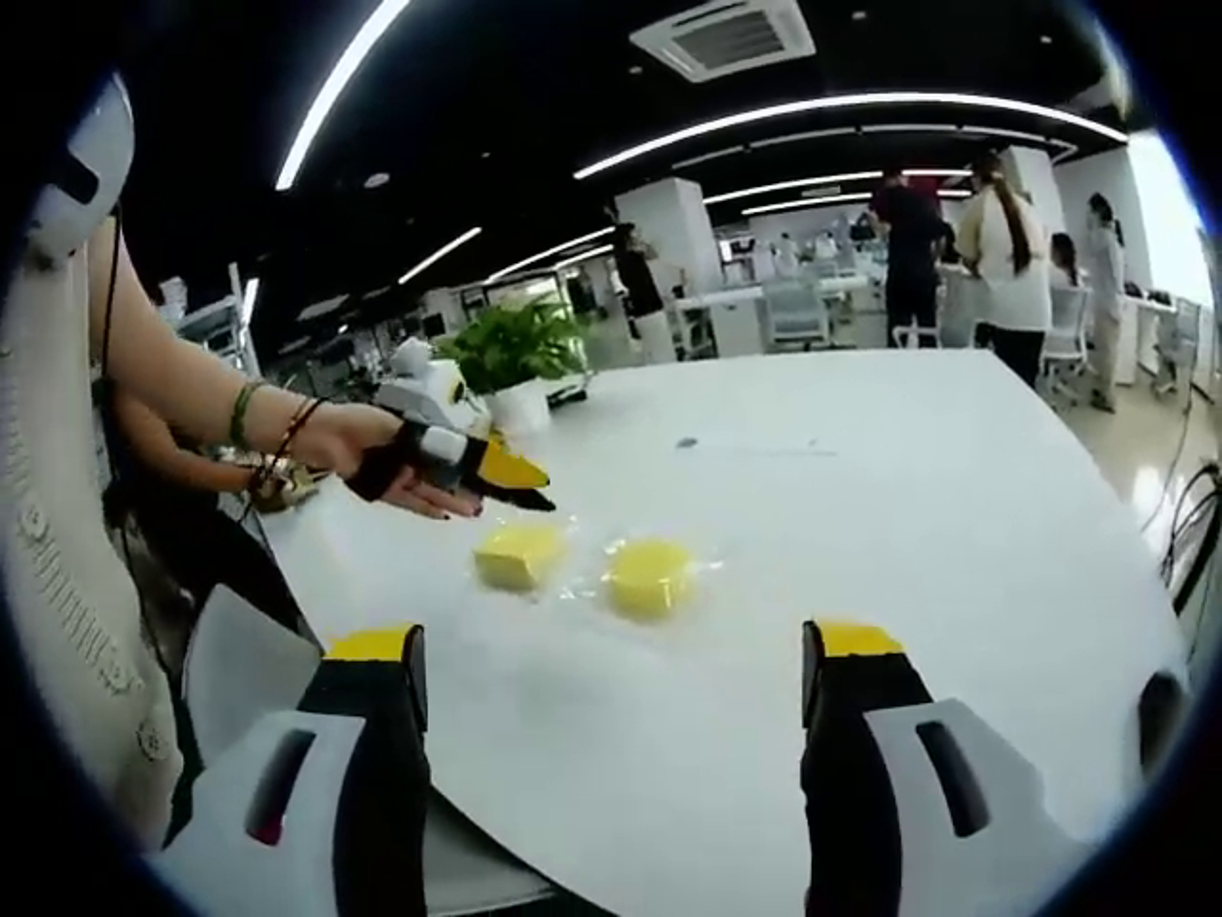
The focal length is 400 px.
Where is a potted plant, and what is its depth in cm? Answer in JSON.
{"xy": [520, 344], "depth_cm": 86.4}
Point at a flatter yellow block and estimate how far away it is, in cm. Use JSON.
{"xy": [652, 572], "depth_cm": 34.8}
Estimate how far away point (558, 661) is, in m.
0.32
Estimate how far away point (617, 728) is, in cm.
24.5
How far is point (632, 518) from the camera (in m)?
0.51
